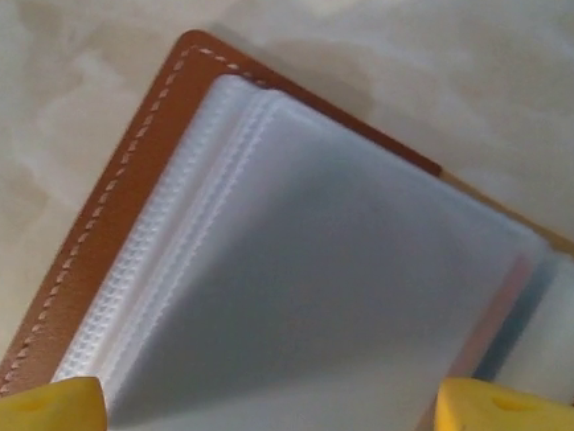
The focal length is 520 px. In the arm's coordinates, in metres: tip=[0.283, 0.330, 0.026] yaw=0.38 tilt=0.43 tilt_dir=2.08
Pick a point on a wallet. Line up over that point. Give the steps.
Wallet: pixel (273, 278)
Going straight down, the gripper lands at: (275, 381)
Offset right in the picture ≈ 0.000 m
Offset up in the picture ≈ 0.021 m
Picture right, in the arm's axes = (cos(yaw), sin(yaw)) = (cos(0.38), sin(0.38)) = (0.929, 0.371)
Picture up, in the arm's axes = (-sin(yaw), cos(yaw)) = (-0.371, 0.929)
Move = offset right × picture right + offset up × picture up = 0.000 × (0.929, 0.371) + 0.021 × (-0.371, 0.929) = (-0.008, 0.020) m
Target = tip + move = (0.283, 0.330) + (-0.008, 0.020) = (0.275, 0.350) m
Length of the move = √((-0.008)² + 0.020²) = 0.022 m
Lined up already (within 0.02 m)? 0.022 ≥ 0.02, so no
